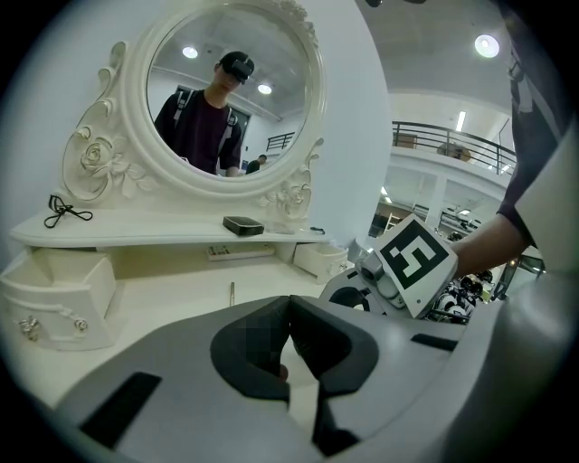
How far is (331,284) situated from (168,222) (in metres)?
0.298

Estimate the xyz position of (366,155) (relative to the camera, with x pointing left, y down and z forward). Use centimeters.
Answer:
(-54.1, -51.4, 80.3)

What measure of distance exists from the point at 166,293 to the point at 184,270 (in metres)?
0.068

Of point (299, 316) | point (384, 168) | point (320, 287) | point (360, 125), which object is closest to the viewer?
point (299, 316)

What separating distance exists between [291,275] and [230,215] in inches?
8.57

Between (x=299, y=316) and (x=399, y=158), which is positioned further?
(x=399, y=158)

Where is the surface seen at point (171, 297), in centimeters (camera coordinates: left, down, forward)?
(18.0, 10.6, 16.2)

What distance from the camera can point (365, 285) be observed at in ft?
0.521

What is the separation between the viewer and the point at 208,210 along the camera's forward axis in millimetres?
292

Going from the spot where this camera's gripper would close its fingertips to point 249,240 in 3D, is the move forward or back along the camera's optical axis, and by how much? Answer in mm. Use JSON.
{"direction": "forward", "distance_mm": 149}

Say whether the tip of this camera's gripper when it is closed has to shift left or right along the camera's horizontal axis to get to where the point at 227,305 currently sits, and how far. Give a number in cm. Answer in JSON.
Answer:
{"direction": "left", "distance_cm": 10.5}

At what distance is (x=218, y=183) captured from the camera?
0.276 m

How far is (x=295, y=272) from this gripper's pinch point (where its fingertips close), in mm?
255

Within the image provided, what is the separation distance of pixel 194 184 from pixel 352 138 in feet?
2.415

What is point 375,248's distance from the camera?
0.474 ft

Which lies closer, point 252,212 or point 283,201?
point 252,212

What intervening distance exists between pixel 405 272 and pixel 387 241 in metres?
0.040

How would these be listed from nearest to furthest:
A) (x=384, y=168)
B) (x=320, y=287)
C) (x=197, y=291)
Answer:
1. (x=197, y=291)
2. (x=320, y=287)
3. (x=384, y=168)

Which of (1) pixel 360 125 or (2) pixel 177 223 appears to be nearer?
(2) pixel 177 223

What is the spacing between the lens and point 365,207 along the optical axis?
1.160m

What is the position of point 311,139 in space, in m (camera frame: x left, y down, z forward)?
(-0.078, -0.299, 0.406)

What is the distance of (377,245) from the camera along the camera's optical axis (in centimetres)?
14.4

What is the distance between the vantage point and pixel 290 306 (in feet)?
0.321

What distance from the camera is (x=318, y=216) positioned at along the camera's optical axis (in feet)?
2.050

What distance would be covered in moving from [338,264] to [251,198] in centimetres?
29.4

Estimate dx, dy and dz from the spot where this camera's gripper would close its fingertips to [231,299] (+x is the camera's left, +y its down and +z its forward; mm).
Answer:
(103, 64, 96)

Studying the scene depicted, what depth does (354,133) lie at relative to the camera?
593 mm
